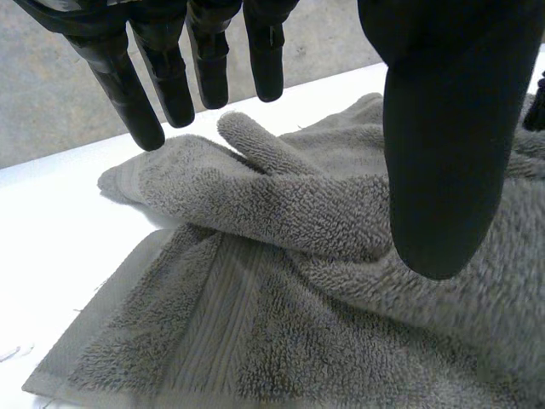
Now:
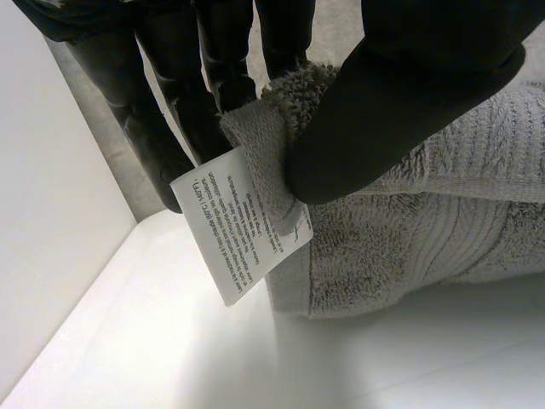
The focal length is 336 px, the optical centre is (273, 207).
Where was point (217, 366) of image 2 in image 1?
out of view
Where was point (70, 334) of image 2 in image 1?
out of view
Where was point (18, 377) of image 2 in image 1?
out of view
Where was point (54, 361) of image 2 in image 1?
out of view
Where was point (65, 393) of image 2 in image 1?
out of view
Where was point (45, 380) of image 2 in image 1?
out of view
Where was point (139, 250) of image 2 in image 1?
out of view
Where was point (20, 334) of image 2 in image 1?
out of view
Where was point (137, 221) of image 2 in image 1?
out of view
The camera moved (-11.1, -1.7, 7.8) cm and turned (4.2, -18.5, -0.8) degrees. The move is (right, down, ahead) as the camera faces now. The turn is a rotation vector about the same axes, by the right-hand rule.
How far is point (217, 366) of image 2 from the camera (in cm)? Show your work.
Same point in image 1: out of view, so can't triangulate
Depth ~ 24.8 cm
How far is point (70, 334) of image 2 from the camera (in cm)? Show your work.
Same point in image 1: out of view, so can't triangulate
Depth ~ 36.2 cm
